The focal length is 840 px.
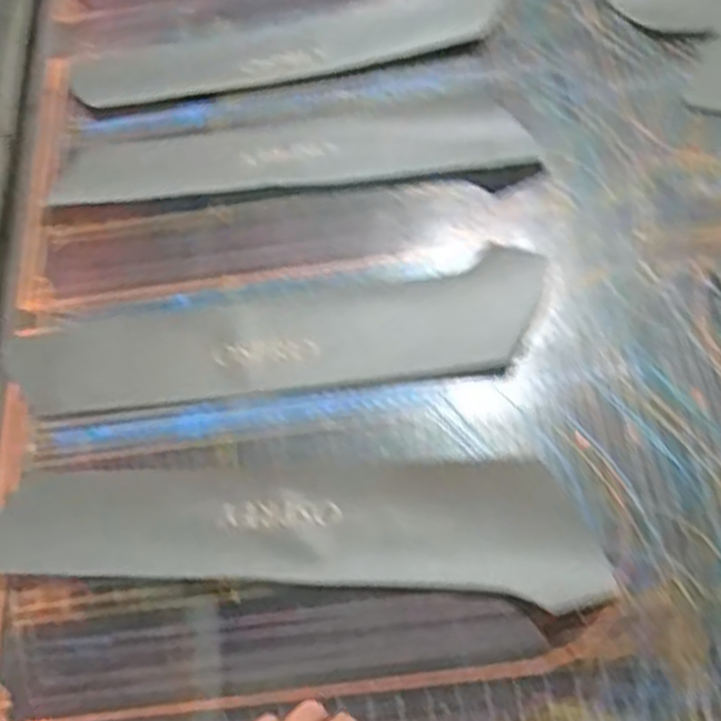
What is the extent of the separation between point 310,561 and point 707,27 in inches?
26.22

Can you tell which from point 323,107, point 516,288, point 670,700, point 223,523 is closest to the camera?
point 670,700

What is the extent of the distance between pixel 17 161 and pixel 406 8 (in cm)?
43.6

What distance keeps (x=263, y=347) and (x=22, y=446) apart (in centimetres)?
20.7

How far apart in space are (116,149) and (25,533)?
38.6 cm

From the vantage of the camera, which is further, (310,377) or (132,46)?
(132,46)

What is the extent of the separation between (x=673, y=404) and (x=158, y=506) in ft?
1.327

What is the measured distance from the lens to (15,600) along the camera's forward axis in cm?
61.6

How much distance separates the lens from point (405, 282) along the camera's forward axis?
2.364 ft

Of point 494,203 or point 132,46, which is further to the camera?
point 132,46

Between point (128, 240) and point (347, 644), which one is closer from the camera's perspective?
point (347, 644)

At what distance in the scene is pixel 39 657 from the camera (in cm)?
59.8

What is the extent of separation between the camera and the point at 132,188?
785mm

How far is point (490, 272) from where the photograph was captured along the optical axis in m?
0.717

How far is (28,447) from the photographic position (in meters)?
0.671

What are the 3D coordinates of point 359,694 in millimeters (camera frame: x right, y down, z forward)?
(-1, 223, 568)

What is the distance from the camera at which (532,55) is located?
855 mm

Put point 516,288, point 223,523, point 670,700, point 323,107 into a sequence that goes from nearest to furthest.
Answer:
point 670,700
point 223,523
point 516,288
point 323,107

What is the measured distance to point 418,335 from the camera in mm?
690

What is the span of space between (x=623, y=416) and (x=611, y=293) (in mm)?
114

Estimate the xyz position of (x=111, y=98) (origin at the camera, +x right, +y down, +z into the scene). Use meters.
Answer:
(-0.255, -0.269, 0.849)

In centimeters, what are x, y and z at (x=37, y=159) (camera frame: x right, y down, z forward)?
(-32.4, -20.2, 83.3)

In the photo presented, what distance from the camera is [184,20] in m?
0.897
